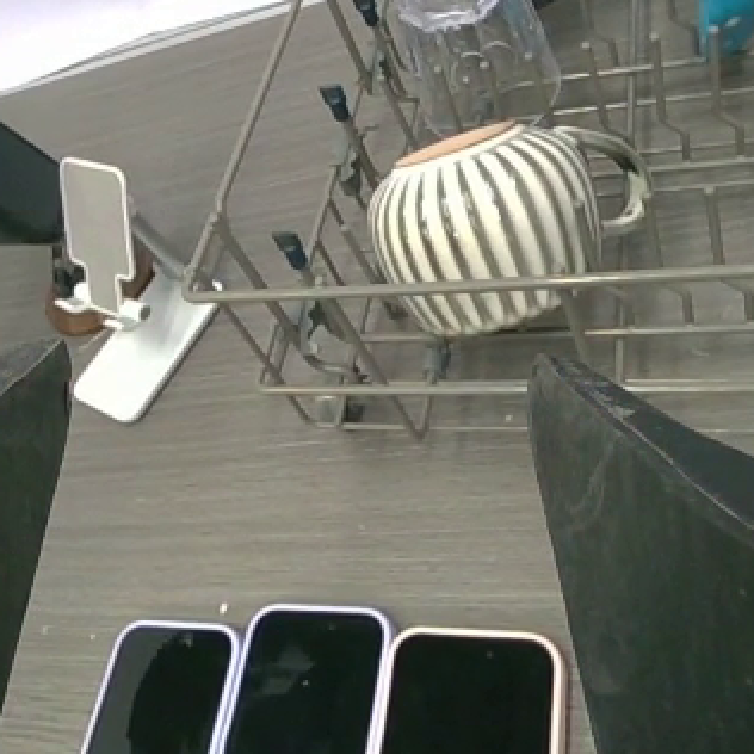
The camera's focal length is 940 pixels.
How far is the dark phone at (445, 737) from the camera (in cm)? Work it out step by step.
True span ≈ 7.1 cm
Opposite edges: (383, 734), (559, 743)
Span in the image = √((559 − 383)² + (743 − 734)²) = 176 px
Distance from the camera = focal length × true span ÷ span in the image = 940 × 7.1 ÷ 176 = 37.9 cm
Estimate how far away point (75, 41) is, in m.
0.927
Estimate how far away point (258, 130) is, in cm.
71.2
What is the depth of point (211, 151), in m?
0.723
